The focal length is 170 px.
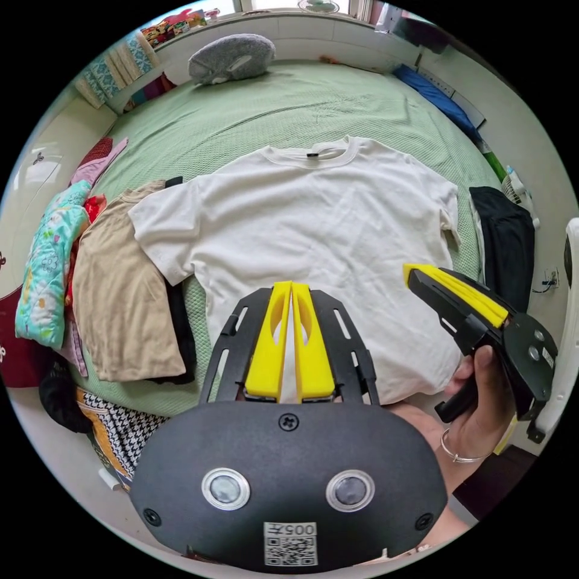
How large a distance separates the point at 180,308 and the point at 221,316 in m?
0.091

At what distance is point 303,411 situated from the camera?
5.0 centimetres

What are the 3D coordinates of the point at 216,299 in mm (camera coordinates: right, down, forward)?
(-151, 13, 315)

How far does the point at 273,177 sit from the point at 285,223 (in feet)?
0.376

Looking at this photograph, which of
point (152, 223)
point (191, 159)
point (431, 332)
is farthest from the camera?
point (191, 159)

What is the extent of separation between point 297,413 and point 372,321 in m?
0.303

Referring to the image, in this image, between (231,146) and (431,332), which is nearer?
(431,332)

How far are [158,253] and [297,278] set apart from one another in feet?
0.912

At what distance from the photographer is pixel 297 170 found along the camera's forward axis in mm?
318

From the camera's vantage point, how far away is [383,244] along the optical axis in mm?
313

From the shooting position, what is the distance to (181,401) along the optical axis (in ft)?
1.042

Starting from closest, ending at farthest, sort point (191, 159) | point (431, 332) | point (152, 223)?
point (152, 223), point (431, 332), point (191, 159)

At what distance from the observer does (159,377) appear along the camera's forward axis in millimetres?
258

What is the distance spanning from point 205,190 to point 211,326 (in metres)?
0.283

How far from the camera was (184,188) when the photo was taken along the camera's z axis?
0.284m

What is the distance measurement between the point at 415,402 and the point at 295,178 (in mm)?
659

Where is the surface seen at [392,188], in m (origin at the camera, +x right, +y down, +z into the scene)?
(0.230, -0.239, 0.304)

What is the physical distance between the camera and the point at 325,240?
1.057ft

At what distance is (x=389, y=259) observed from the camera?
31.1 cm

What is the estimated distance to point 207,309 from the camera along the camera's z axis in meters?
0.308

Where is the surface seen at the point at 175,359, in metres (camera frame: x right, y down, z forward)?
(-0.216, 0.122, 0.256)

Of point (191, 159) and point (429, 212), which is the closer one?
point (429, 212)

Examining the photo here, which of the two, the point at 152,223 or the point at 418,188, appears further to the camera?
the point at 418,188
